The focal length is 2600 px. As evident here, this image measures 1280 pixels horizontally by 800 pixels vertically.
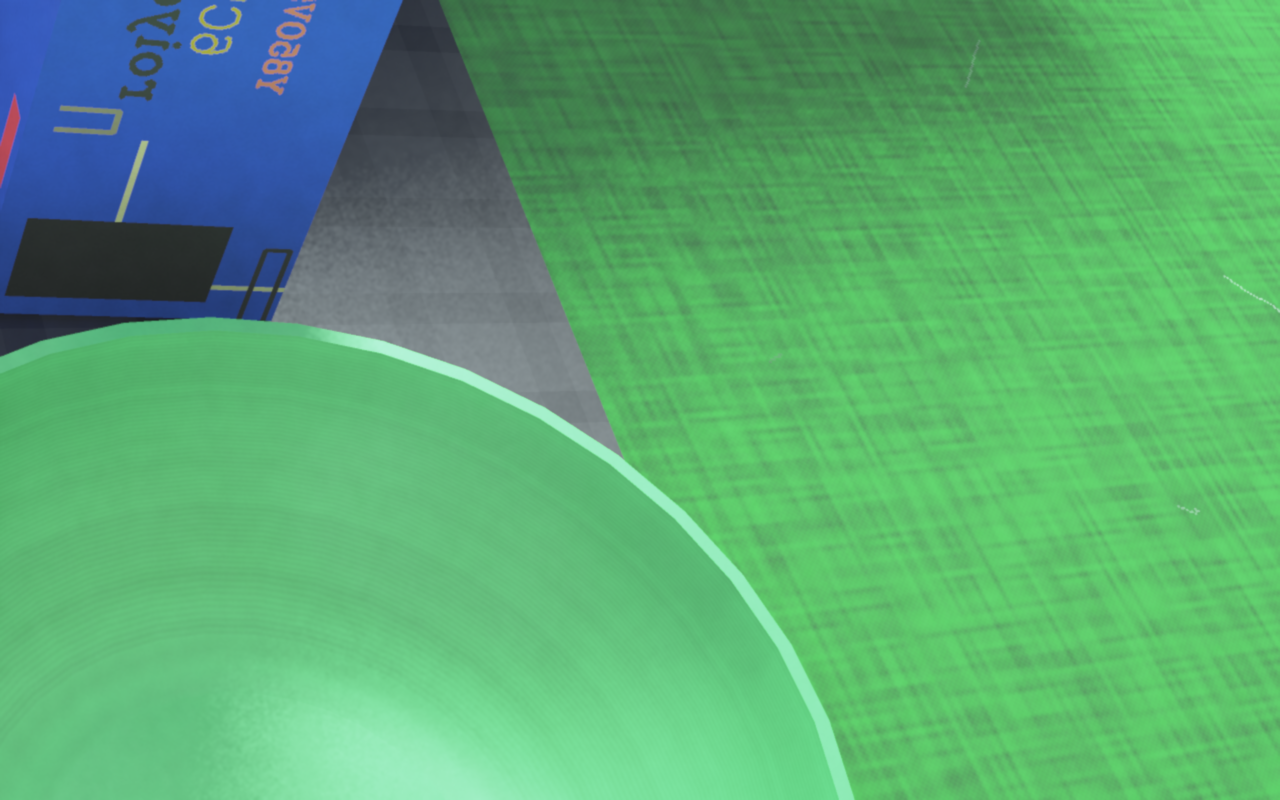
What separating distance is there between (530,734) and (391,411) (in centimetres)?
6.4

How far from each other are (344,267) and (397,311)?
15 millimetres

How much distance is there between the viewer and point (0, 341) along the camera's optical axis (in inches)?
19.57

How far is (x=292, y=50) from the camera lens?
467 mm

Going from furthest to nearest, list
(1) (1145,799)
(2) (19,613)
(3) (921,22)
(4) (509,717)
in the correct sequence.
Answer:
(3) (921,22), (1) (1145,799), (4) (509,717), (2) (19,613)

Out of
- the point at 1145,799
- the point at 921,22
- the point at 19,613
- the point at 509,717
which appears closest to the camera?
the point at 19,613

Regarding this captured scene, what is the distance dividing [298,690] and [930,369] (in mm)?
191

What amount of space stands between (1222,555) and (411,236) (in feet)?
0.647

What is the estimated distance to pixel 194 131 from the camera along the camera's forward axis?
0.476 metres

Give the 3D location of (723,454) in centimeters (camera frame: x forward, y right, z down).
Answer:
(55.2, 1.8, 1.2)

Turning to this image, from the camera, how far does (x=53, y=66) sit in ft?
1.488

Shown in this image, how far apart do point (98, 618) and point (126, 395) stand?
0.039 meters

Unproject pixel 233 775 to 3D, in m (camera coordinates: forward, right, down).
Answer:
(0.449, -0.070, 0.065)

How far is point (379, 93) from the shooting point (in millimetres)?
583

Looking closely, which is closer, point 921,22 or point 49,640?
point 49,640

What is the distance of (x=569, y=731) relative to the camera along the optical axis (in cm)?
47.1

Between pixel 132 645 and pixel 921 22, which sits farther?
pixel 921 22

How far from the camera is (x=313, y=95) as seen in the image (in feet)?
1.567

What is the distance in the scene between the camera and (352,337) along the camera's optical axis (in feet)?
1.543

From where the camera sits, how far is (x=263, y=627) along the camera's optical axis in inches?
18.47

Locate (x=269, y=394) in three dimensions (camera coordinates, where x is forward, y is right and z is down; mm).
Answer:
(468, -67, -1)

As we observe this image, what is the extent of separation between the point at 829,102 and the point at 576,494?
201 mm

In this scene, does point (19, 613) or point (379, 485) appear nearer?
point (19, 613)
